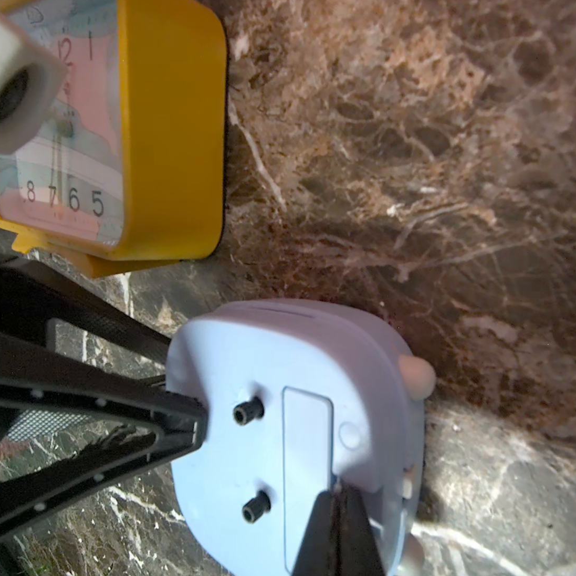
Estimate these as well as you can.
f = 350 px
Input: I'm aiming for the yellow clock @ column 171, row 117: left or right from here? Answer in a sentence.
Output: To line up with the yellow clock @ column 171, row 117, the gripper must shift left.
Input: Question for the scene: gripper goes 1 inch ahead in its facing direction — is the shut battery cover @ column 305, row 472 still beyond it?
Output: no
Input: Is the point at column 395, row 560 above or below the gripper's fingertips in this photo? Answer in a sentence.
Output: In the photo, the point at column 395, row 560 is below the gripper's fingertips.
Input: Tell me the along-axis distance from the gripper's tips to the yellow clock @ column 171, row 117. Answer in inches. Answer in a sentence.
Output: Along where the gripper points, the separation between its tips and the yellow clock @ column 171, row 117 is 3 inches.
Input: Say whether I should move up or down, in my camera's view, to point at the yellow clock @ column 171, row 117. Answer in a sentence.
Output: In image space, the end effector points at the yellow clock @ column 171, row 117 after moving up.
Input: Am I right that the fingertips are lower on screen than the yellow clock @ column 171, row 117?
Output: Yes.
